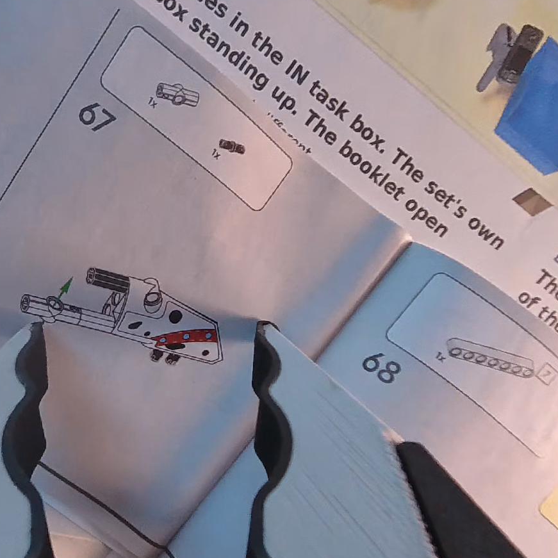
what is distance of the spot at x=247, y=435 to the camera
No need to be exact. 15 cm.
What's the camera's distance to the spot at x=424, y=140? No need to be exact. It's 16 cm away.
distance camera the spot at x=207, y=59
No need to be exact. About 15 cm.
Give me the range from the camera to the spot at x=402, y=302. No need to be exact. 16 cm from the camera.
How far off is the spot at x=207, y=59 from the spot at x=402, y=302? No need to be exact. roughly 8 cm
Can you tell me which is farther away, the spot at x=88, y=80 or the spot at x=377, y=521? That would be the spot at x=88, y=80.
